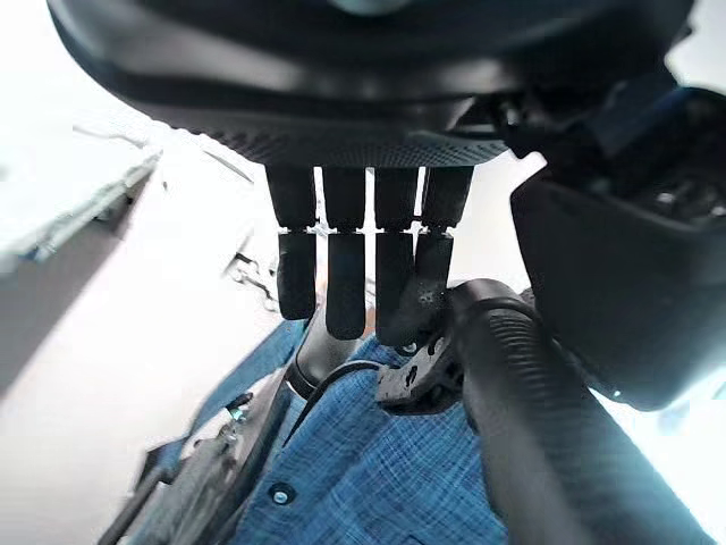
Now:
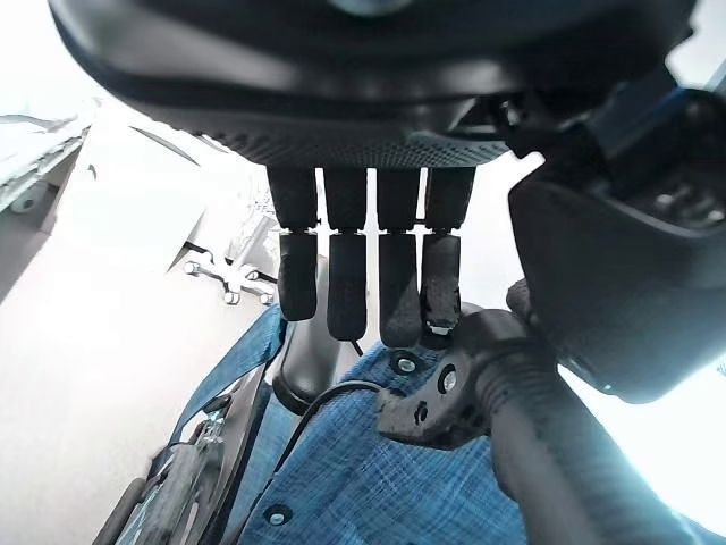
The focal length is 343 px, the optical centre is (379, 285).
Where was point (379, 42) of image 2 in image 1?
on the gripper
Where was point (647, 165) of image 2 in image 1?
on the gripper
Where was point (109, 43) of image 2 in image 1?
on the gripper
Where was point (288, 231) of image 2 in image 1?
on the gripper
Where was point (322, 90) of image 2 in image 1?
on the gripper
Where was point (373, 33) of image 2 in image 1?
on the gripper
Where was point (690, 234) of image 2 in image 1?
on the gripper
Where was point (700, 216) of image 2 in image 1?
on the gripper
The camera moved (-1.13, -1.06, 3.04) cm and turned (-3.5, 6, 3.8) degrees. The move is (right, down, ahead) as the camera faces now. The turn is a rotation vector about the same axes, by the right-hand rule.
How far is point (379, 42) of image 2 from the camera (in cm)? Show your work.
Match in image 1: it moves with the camera, so can't triangulate
Depth ≈ 4.6 cm
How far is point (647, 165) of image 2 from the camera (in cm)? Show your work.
Match in image 1: it moves with the camera, so can't triangulate
Depth ≈ 4.9 cm
